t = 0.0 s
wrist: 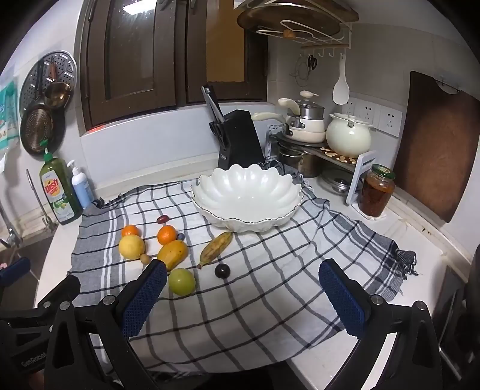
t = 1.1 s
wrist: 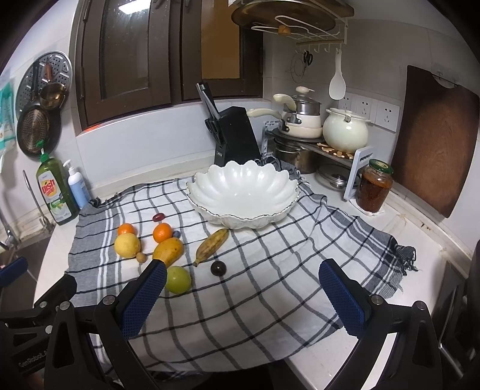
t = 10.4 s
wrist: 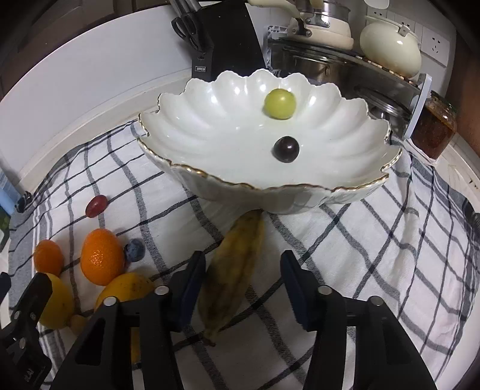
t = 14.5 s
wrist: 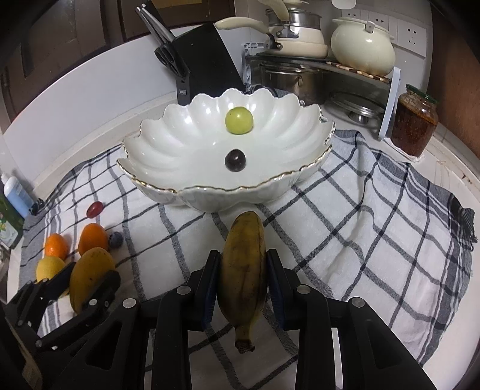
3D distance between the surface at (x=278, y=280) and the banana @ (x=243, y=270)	2.3 centimeters
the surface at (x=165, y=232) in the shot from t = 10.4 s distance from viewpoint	15.8 centimeters
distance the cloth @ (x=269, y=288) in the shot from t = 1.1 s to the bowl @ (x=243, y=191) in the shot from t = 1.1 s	31.3 centimeters
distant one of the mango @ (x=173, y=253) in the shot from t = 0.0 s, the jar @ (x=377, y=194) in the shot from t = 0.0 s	the jar
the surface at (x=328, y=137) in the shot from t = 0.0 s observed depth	54.3 centimeters
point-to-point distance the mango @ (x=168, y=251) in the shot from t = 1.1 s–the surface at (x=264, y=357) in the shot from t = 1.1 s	25.4 centimeters
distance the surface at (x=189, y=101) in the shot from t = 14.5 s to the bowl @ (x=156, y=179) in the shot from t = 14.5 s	23.5 centimeters
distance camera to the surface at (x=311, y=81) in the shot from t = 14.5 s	35.7 centimeters
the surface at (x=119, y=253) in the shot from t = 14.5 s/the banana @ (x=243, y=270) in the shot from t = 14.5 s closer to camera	the banana @ (x=243, y=270) in the shot from t = 14.5 s
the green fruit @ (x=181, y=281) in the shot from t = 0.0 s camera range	28.1 centimeters
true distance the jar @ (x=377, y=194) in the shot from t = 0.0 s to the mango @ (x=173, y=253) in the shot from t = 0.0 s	54.7 centimeters
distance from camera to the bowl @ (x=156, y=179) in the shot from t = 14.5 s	22.4 centimeters
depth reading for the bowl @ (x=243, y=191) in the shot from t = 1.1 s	55.0 centimeters
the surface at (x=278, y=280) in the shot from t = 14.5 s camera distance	8.4 centimeters
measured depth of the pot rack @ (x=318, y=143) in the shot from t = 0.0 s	60.1 centimeters
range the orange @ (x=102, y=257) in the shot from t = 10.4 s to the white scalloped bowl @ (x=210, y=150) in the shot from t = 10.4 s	16.7 centimeters
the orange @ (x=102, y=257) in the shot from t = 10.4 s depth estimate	10.7 centimeters
